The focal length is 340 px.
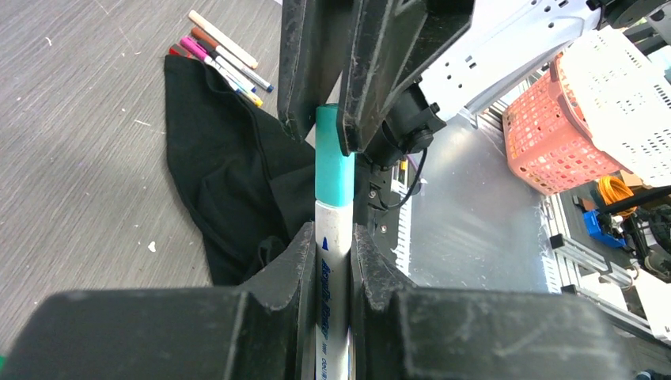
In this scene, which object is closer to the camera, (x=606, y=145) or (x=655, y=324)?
(x=606, y=145)

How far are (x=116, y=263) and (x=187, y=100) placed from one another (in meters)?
0.22

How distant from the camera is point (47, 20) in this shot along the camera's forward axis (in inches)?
15.66

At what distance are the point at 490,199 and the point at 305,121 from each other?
0.67 metres

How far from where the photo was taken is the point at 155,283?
0.33 meters

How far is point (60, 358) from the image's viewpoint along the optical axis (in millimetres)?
30

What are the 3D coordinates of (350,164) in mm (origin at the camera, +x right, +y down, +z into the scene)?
(5, -8, 105)

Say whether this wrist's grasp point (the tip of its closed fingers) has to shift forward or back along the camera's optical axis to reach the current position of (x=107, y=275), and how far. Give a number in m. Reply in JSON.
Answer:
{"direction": "forward", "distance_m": 0.166}

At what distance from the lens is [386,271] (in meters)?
0.09

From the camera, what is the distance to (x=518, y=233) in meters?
0.68

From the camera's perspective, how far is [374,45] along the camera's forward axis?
0.08 m

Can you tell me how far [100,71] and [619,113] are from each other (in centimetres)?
84.7

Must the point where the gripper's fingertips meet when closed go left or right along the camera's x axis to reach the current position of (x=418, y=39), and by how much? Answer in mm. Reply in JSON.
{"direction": "right", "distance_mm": 31}

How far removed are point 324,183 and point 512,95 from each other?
103.3 cm

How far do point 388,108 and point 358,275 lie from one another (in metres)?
0.05

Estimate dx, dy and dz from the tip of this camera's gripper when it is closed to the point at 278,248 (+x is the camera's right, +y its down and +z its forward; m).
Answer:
(-0.057, 0.041, 0.208)

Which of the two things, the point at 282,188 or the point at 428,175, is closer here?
the point at 282,188

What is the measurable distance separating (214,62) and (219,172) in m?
0.18

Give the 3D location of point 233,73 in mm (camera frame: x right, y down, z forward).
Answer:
(-145, -170, 489)

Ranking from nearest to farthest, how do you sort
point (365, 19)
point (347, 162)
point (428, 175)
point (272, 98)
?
point (365, 19)
point (347, 162)
point (272, 98)
point (428, 175)

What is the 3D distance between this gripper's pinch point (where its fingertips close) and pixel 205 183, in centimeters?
27.5

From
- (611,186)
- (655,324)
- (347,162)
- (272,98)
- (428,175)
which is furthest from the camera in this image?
(611,186)

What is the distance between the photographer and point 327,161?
10.2cm

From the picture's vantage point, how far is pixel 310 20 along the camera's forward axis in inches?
3.47

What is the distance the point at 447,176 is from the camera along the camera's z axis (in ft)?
2.12

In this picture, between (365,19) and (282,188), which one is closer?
(365,19)

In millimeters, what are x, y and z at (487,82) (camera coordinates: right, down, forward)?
(181, -130, 405)
